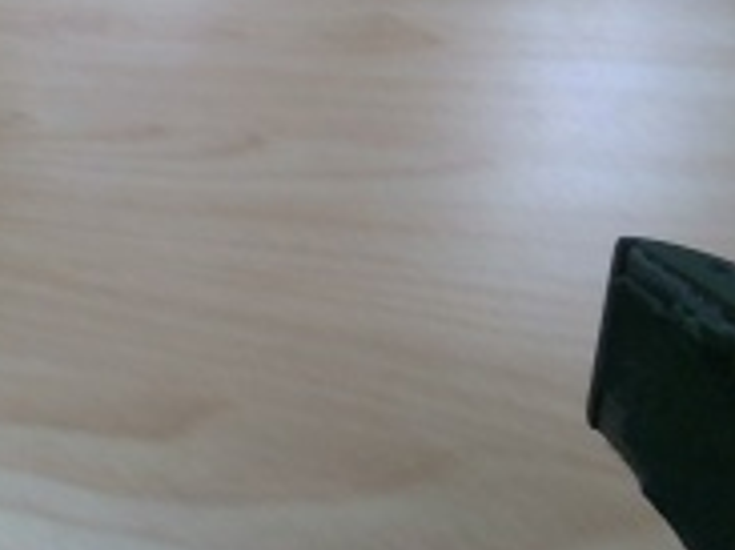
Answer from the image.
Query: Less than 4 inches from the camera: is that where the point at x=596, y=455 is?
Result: No
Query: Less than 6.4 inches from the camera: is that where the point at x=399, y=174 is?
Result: No
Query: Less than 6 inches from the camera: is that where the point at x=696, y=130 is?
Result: No
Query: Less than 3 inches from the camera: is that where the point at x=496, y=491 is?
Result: No
